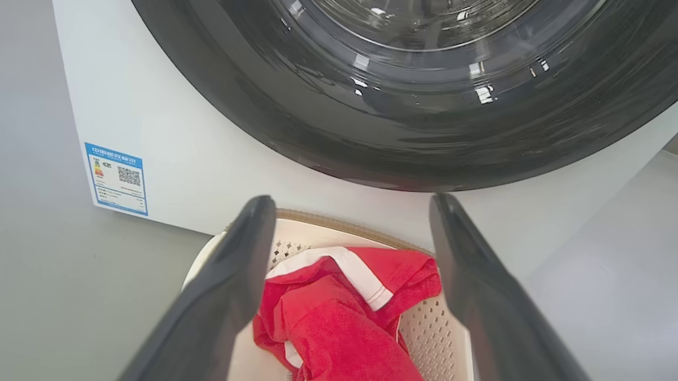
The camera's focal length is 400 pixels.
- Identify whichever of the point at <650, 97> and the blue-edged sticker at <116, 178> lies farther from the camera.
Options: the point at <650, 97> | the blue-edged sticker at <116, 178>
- the blue-edged sticker at <116, 178>
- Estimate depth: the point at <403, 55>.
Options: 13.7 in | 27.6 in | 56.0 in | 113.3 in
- 13.7 in
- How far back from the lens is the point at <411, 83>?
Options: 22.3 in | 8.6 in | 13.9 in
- 13.9 in
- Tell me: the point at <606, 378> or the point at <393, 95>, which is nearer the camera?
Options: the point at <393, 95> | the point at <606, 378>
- the point at <393, 95>
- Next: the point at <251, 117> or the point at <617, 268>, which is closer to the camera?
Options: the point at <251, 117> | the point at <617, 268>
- the point at <251, 117>
